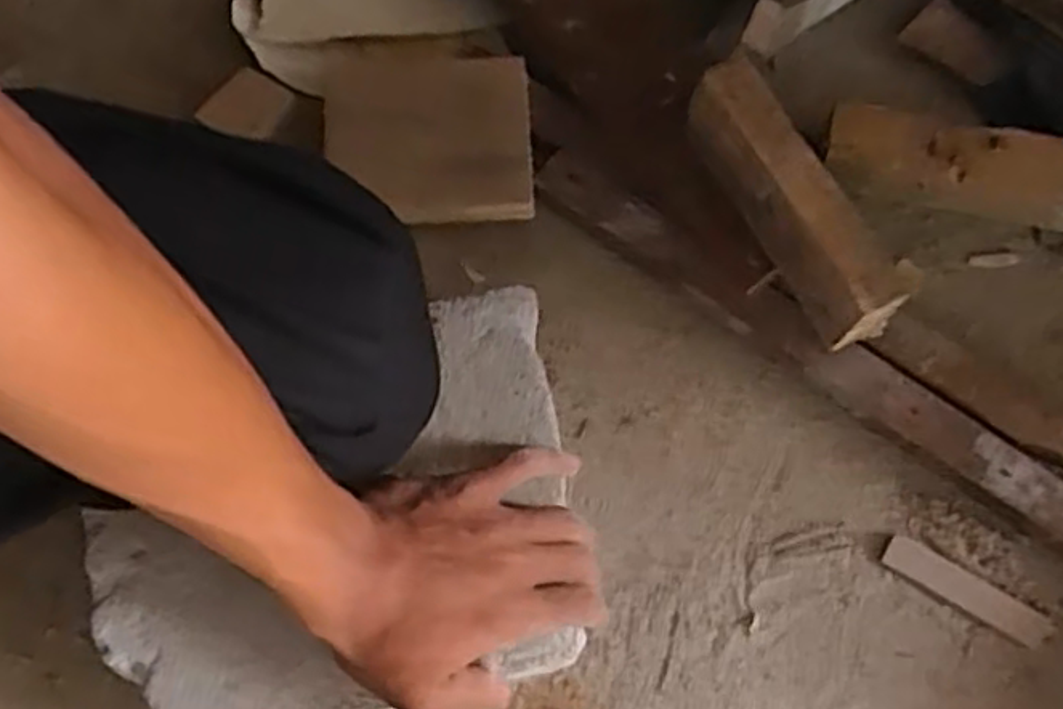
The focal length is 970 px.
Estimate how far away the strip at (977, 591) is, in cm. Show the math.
Endpoints: (885, 546), (1046, 639)
True span ≈ 10.3 cm
Apparent span = √((1046 − 885)² + (639 − 546)²) = 186 px
Distance from the camera = focal length × true span / apparent span = 970 × 10.3 / 186 = 53.7 cm
